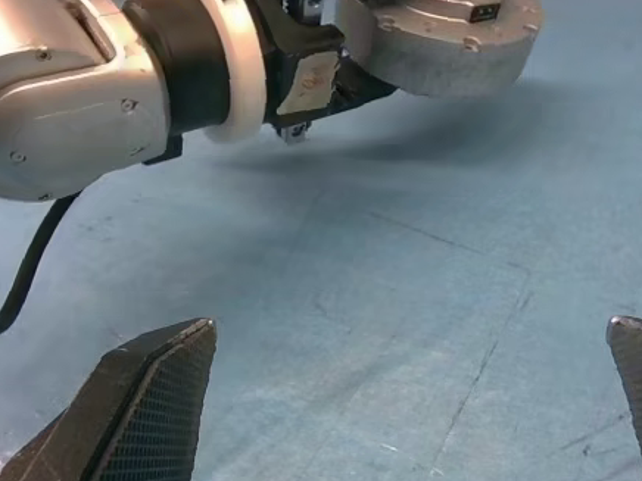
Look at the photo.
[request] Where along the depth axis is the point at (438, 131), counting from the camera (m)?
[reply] Around 0.320 m.
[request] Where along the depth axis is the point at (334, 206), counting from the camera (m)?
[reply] Around 0.292 m.
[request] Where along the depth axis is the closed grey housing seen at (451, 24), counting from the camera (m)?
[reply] Around 0.242 m.
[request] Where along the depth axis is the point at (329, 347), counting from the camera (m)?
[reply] Around 0.220 m.
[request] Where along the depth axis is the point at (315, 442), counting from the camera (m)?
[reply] Around 0.188 m.
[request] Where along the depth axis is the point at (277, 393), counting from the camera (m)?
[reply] Around 0.207 m.
